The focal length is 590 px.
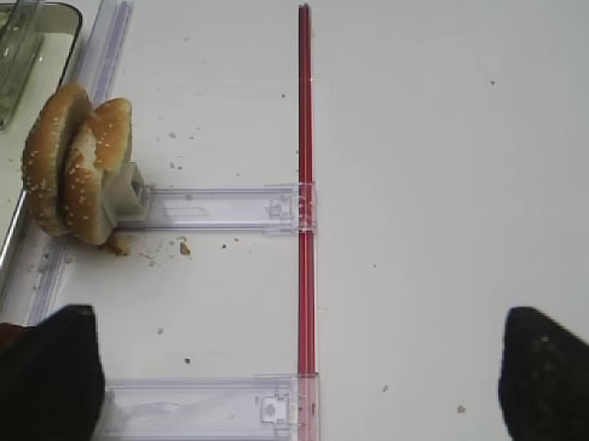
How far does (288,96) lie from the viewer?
1.551 ft

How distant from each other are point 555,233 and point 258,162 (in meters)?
0.212

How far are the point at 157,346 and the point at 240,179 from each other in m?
0.132

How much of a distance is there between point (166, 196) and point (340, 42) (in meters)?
0.210

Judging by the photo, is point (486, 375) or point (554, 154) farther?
point (554, 154)

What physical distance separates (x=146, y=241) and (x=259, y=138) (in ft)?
0.381

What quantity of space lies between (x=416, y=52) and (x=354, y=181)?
15.3 cm

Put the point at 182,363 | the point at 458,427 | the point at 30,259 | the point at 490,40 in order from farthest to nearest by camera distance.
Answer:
the point at 490,40 → the point at 30,259 → the point at 182,363 → the point at 458,427

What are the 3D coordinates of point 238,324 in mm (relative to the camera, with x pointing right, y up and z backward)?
(-34, -63, -363)

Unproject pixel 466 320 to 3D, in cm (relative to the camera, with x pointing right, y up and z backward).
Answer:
(10.5, -6.1, -36.4)

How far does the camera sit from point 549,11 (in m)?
0.529

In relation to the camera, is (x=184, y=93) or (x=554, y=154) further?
(x=184, y=93)

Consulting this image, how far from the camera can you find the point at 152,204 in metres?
0.414

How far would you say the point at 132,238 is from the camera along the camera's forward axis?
39.8 centimetres

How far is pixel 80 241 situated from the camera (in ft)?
1.302

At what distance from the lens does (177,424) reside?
0.331 metres

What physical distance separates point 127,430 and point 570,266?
0.286 m

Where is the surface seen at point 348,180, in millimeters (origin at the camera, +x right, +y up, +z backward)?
(39, 29, -424)

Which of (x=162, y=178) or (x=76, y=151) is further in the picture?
(x=162, y=178)

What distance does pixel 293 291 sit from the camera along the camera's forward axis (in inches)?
14.76

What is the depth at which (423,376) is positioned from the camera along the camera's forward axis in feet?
1.132

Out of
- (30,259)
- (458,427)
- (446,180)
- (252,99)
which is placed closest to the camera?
(458,427)

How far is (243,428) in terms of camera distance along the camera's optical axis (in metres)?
0.330
